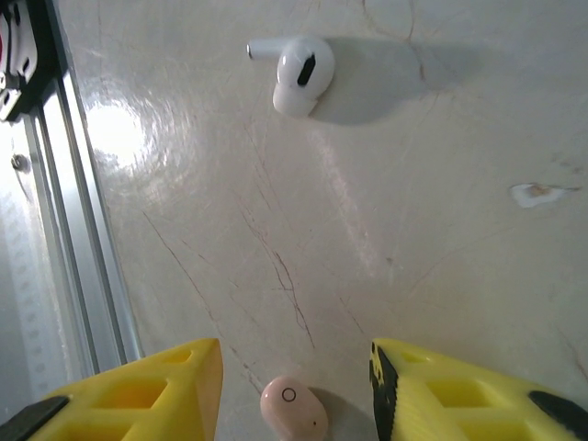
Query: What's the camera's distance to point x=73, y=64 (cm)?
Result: 19.6
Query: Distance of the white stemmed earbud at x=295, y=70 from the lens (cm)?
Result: 9.5
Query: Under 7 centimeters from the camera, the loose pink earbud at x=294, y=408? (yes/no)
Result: No
